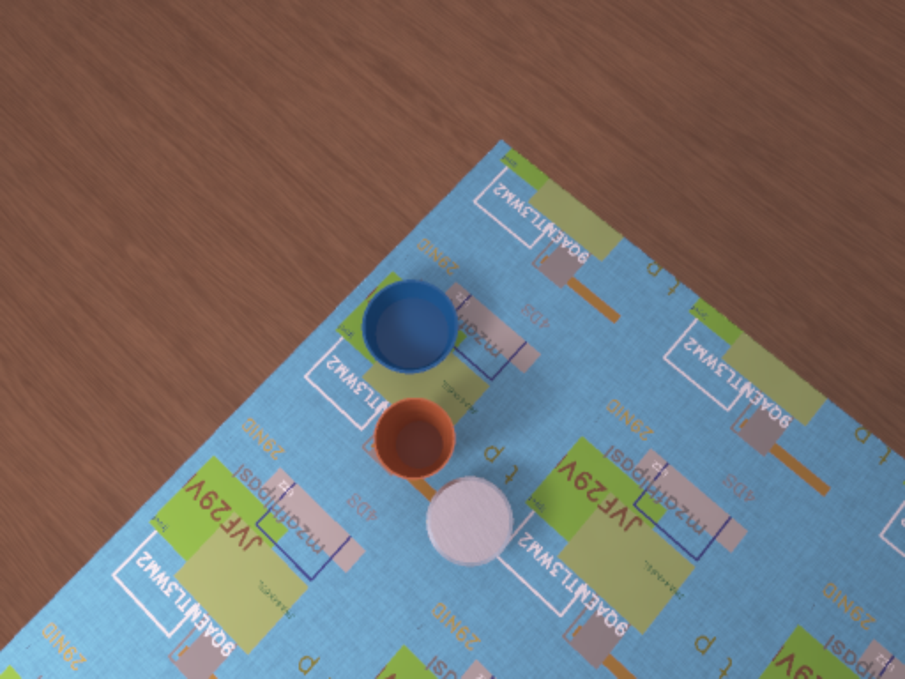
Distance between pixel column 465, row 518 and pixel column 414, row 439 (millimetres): 101
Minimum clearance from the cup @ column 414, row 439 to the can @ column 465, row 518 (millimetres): 18
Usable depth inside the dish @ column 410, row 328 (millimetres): 30
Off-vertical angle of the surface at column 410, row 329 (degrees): 90
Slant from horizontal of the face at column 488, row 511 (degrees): 0
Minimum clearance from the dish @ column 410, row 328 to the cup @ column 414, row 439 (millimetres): 38
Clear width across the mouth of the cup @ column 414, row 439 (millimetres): 73
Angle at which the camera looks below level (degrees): 76
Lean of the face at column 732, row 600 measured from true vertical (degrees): 90
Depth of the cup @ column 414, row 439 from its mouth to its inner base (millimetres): 74
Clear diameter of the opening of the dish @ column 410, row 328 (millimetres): 95
